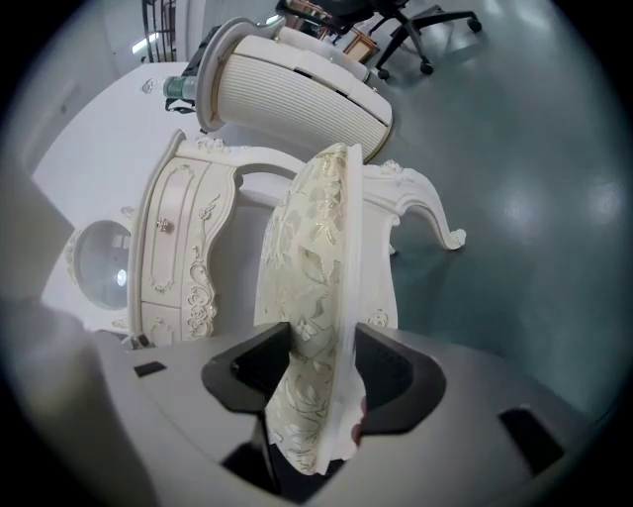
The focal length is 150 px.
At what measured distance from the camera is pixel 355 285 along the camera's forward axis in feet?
0.333

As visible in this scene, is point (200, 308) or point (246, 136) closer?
point (200, 308)

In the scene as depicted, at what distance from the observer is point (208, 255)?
1.058 feet

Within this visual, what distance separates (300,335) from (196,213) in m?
0.378

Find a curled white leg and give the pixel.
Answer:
(435,213)

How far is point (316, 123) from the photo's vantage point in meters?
0.478

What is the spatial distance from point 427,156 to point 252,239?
0.826 metres

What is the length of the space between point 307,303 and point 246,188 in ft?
2.435

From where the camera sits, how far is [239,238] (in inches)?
27.33

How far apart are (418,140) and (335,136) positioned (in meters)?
0.327

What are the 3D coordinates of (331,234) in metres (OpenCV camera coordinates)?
(0.008, -0.012, 0.108)

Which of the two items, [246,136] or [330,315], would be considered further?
[246,136]

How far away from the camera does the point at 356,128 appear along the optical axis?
50.1cm

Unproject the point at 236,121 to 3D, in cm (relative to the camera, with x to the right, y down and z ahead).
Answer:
(-33.6, -52.3, 44.4)

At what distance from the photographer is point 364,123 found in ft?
1.602

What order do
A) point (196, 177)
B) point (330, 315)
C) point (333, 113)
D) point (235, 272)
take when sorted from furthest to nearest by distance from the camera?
point (235, 272)
point (333, 113)
point (196, 177)
point (330, 315)

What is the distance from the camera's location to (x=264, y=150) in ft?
1.258

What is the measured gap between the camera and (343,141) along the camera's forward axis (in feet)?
1.808
